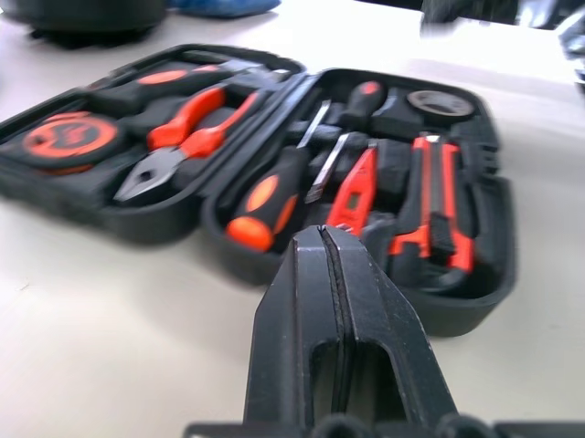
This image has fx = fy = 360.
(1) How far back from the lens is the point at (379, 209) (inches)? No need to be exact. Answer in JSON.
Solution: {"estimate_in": 8}
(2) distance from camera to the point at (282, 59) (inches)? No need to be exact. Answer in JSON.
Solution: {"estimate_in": 13}
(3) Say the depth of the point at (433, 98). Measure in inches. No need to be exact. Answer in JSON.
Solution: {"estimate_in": 12}
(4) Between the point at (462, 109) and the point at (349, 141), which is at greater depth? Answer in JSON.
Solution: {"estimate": "point at (462, 109)"}
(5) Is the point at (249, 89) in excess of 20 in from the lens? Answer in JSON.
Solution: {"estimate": false}
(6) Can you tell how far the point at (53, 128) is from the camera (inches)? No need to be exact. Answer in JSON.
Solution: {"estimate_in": 8}
